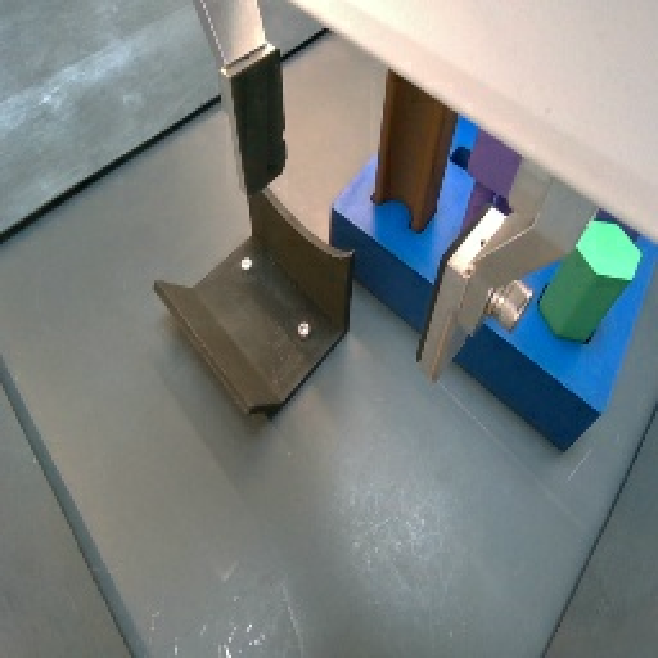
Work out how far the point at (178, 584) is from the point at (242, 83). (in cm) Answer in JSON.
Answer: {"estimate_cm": 23.7}
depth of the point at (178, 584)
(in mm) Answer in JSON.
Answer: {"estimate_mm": 261}
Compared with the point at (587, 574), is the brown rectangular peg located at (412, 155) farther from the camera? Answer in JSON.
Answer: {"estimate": true}
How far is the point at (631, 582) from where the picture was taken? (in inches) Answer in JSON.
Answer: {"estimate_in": 9.4}
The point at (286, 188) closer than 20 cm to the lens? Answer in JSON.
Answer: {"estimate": false}
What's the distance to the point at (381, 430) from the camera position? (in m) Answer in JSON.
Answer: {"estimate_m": 0.308}
